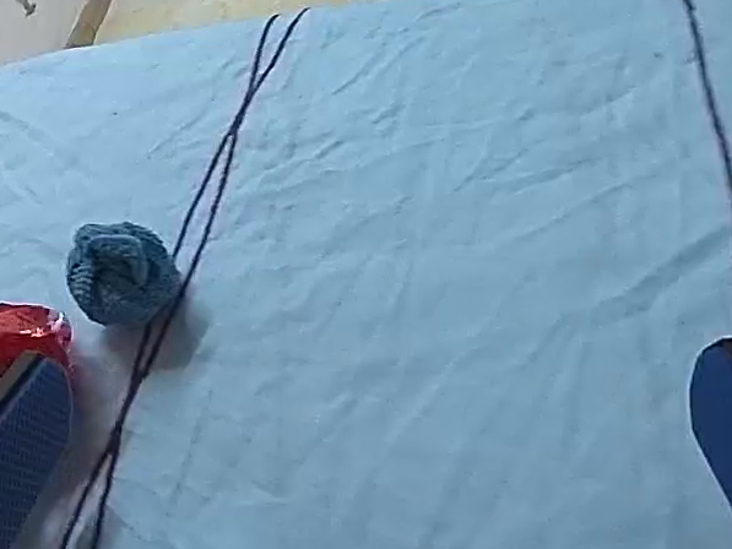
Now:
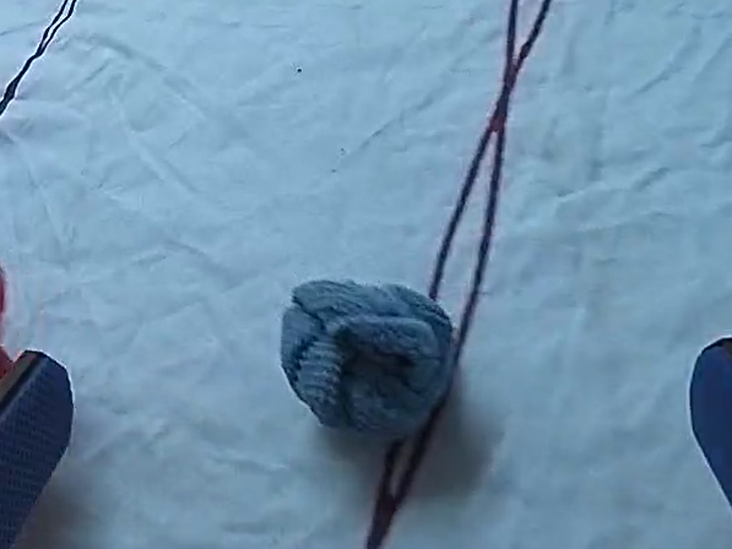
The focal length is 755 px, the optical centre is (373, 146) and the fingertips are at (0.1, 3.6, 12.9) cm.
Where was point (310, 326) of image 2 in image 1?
[79, 254]
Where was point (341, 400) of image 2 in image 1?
[95, 296]
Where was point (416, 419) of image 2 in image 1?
[145, 309]
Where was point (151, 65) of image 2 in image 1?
[20, 124]
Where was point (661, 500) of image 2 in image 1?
[308, 356]
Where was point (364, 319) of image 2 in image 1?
[99, 236]
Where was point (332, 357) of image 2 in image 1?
[89, 268]
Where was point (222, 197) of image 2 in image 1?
[58, 205]
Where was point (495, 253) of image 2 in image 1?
[220, 212]
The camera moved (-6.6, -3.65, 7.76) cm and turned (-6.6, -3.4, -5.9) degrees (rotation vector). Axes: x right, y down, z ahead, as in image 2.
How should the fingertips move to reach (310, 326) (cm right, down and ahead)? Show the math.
In image 1: (79, 254)
Lens distortion: significant, but it mostly cancels in the depth
With the camera's turn undone = (79, 254) rotated by (6.6, 3.4, 5.9) degrees = (127, 138)
Disparity in y = 138 - 326 = -188 px
Pixels from centre = 138 - 146 = -8 px
Depth = (focal length * move down - pixels from centre * move ahead) / disparity = (755 * (-3.65) - (-8) * 7.76) / (-188) = (-2755.75 - (-62.08)) / (-188) = -2693.67 / (-188) = 14.3 cm
Right of the camera = (x - centre x) * depth / focal length = (310 - 373) * 14.3 / 755 = -1.2 cm
Down from the camera = (y - centre y) * depth / focal length = (326 - 146) * 14.3 / 755 = 3.4 cm
Offset = (right, down, depth) - fingertips = (-1.2, 3.4, 14.3) - (0.1, 3.6, 12.9) = (-1.3, -0.2, 1.4) cm
Between the fingers? maybe
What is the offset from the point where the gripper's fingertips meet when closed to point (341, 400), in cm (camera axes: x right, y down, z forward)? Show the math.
In image 1: (95, 296)
Lens distortion: significant, but it mostly cancels in the depth
With the camera's turn undone = (95, 296) rotated by (6.6, 3.4, 5.9) degrees = (139, 179)
Disparity in y = 179 - 400 = -221 px
Pixels from centre = 179 - 146 = 33 px
Depth = (focal length * move down - pixels from centre * move ahead) / disparity = (755 * (-3.65) - 33 * 7.76) / (-221) = (-2755.75 - 256.08) / (-221) = -3011.83 / (-221) = 13.6 cm
Right of the camera: about -0.6 cm
Down from the camera: about 4.8 cm
Offset = (right, down, depth) - fingertips = (-0.6, 4.8, 13.6) - (0.1, 3.6, 12.9) = (-0.7, 1.2, 0.7) cm
Between the fingers? maybe
